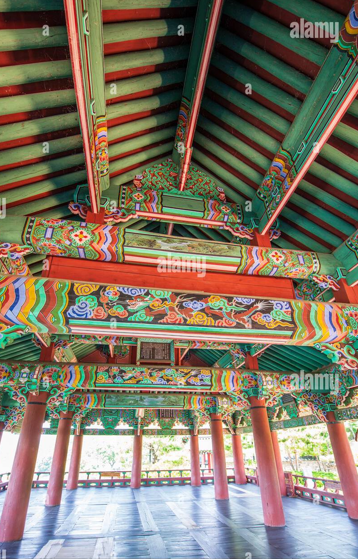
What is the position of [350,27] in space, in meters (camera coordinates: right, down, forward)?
(1.58, -2.31, 2.88)

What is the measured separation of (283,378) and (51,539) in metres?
7.55

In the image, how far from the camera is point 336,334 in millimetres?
5066

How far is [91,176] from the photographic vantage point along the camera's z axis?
4.44 meters

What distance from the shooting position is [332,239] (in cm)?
563

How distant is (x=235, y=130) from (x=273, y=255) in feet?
7.15

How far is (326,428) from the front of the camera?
83.6 ft

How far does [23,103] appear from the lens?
12.3 ft

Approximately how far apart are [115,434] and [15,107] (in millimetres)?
20101

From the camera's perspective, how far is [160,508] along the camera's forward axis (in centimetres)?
1196

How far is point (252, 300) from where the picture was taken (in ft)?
16.6

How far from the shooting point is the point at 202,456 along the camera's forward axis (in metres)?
30.7

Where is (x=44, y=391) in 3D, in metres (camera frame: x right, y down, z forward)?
(-3.73, 3.12, 8.56)

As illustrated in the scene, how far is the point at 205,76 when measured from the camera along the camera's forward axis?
3687 mm

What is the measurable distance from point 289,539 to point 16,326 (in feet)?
25.7

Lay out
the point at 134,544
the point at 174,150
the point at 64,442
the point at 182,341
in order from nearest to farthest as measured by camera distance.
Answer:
the point at 174,150 → the point at 134,544 → the point at 182,341 → the point at 64,442

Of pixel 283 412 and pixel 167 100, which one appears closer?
pixel 167 100

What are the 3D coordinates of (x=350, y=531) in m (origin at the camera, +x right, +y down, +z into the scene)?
(4.58, 6.72, 8.07)

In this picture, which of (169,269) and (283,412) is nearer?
(169,269)

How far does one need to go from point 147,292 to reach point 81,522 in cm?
927

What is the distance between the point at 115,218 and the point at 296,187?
309cm

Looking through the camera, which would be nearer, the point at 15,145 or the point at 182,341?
the point at 15,145

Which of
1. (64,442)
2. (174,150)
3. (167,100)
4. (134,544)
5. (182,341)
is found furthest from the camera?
(64,442)
